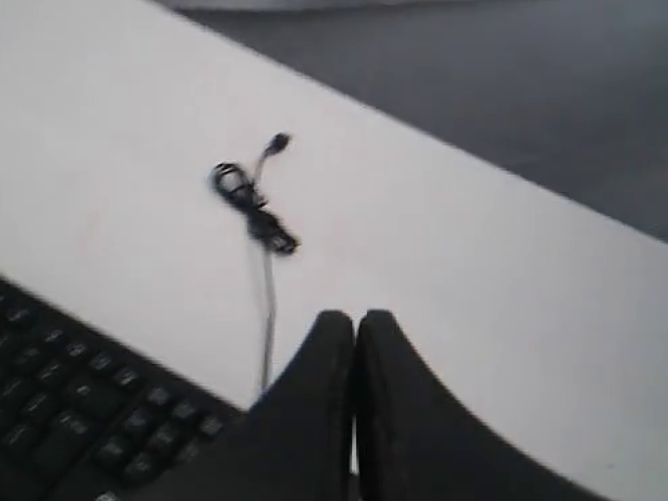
### If you measured from the camera, would the point at (118, 130) or the point at (383, 383) be closer?
The point at (383, 383) is closer to the camera.

### From the viewpoint of this shot, is the point at (86, 87) under 47 inches away? Answer yes or no.
yes

### distance camera the point at (645, 200)
Measure in inches.
The depth is 35.5 inches.

### Depth estimate for the point at (50, 139), please. Measure in inches.
The depth is 23.1 inches.

### What's the camera's distance to the point at (442, 191), in inches?
The camera is 25.3 inches from the point at (442, 191).

### Compute the depth of the point at (237, 144) in camera coordinates. Measure in inches.
About 24.9 inches.

### For the log: distance between the point at (50, 139) and the point at (645, 200), in inches?
29.4 inches or so.

### Q: distance between the point at (118, 130) and the point at (383, 383), in inches?
roughly 22.7 inches

